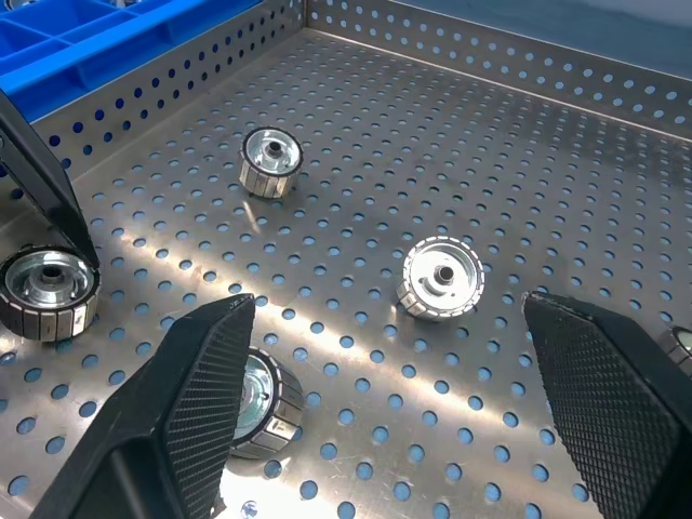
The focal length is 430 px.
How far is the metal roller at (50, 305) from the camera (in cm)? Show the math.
True span ≈ 4.3 cm
Opposite edges: (50, 245), (50, 341)
Span in the image = 341 - 245 = 96 px
Distance = focal length · true span / span in the image = 430 · 4.3 / 96 = 19.3 cm
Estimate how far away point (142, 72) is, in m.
0.28
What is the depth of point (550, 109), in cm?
39.2
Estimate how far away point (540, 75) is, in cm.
39.7
